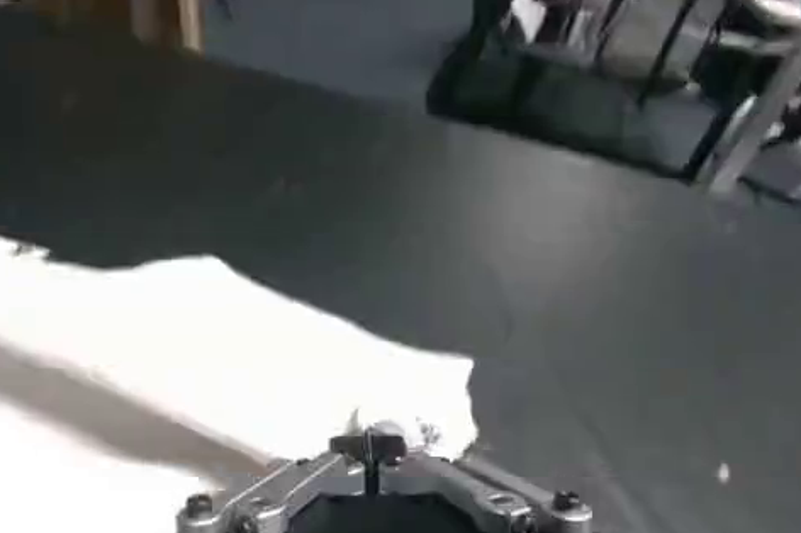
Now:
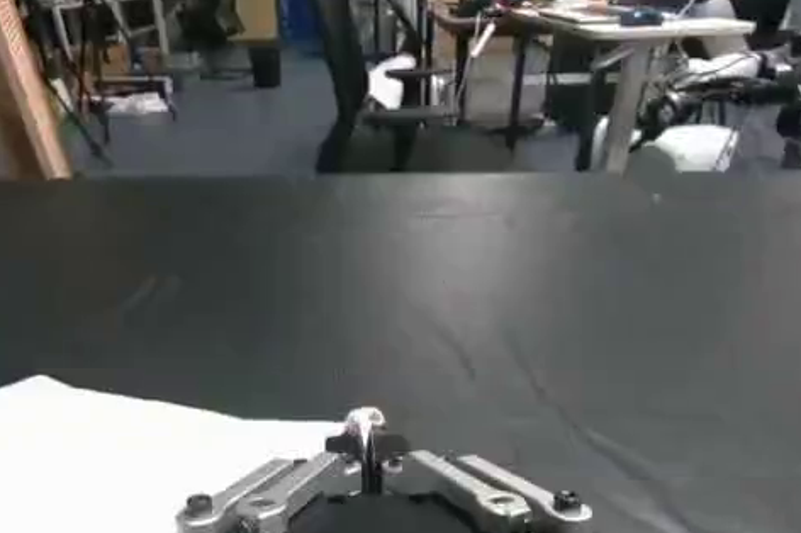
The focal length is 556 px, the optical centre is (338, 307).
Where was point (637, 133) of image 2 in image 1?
[777, 129]
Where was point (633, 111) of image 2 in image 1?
[783, 103]
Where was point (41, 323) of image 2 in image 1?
[194, 200]
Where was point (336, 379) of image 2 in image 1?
[410, 311]
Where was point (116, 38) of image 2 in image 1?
out of view
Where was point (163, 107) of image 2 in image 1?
out of view
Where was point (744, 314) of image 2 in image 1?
[752, 356]
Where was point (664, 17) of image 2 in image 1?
out of view
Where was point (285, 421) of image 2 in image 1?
[366, 332]
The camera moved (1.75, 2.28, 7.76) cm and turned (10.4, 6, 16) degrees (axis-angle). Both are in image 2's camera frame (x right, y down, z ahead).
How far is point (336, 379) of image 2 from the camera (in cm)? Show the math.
Match in image 1: (410, 311)
Lens distortion: small
Without the rotation = (410, 311) rotated by (-10.4, -6, -16) degrees = (365, 399)
Disparity in x = 365 - 336 = 29 px
Pixels from centre = 365 - 338 = 27 px
Depth = (focal length × move right - pixels from centre × move ahead) / disparity = (556 × 1.75 - 27 × 7.76) / 29 = (973 - 209.52) / 29 = 763.48 / 29 = 26.3 cm
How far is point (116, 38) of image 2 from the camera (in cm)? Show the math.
Match in image 1: out of view, so can't triangulate
Depth by eye ≈ 494.3 cm
